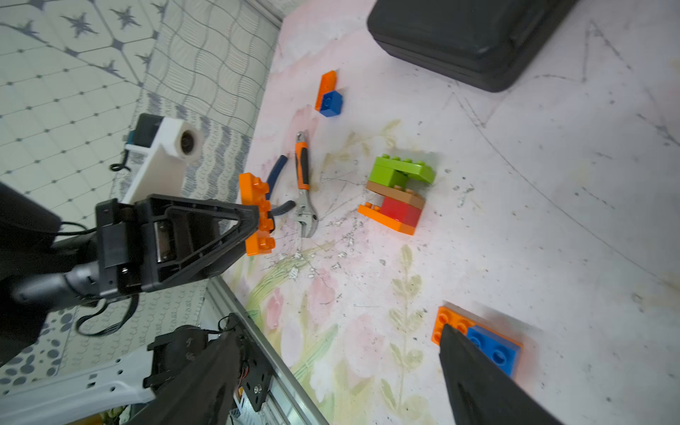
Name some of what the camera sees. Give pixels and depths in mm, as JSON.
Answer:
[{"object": "long orange lego brick", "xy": [251, 190], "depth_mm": 195}, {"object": "orange-handled wrench", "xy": [304, 184], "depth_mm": 422}]

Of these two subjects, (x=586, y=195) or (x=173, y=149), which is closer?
(x=586, y=195)

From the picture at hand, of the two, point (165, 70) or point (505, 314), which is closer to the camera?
point (505, 314)

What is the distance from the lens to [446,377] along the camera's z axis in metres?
0.09

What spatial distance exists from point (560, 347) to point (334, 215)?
267mm

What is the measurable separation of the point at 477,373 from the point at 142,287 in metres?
0.20

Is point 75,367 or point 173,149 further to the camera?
point 75,367

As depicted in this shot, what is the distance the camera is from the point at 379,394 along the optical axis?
0.26 metres

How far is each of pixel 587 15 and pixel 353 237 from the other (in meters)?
0.29

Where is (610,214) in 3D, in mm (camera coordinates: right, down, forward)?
(190, 4, 165)

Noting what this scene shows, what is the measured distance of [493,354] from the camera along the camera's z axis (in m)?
0.17

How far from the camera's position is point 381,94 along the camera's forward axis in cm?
34.6

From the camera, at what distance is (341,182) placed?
369 mm

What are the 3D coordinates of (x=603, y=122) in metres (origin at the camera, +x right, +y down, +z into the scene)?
(0.198, -0.059, 0.176)

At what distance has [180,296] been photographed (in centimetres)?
66.2

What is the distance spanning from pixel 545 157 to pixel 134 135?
35.8 centimetres

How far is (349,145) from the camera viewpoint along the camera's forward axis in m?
0.37

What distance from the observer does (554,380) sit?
0.17 metres
